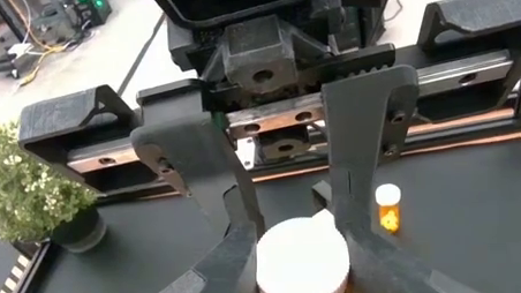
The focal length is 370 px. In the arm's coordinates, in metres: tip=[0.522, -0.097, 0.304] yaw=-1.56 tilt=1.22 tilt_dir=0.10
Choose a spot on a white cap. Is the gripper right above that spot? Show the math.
White cap: at (303, 265)
Spot straight below the gripper: (303, 244)
Offset right in the picture ≈ 0.000 m
Offset up in the picture ≈ -0.013 m
Picture right, in the arm's axes = (cos(yaw), sin(yaw)) = (cos(-1.56), sin(-1.56)) = (0.011, -1.000)
Picture up, in the arm's axes = (-sin(yaw), cos(yaw)) = (1.000, 0.011)
Move = offset right · picture right + offset up · picture up = 0.000 · (0.011, -1.000) + (-0.013) · (1.000, 0.011) = (-0.013, 0.000) m
New position = tip + move = (0.522, -0.097) + (-0.013, 0.000) = (0.509, -0.097) m
Length of the move = √((-0.013)² + 0.000²) = 0.013 m
Lined up (within 0.02 m)? 0.013 < 0.02, so yes
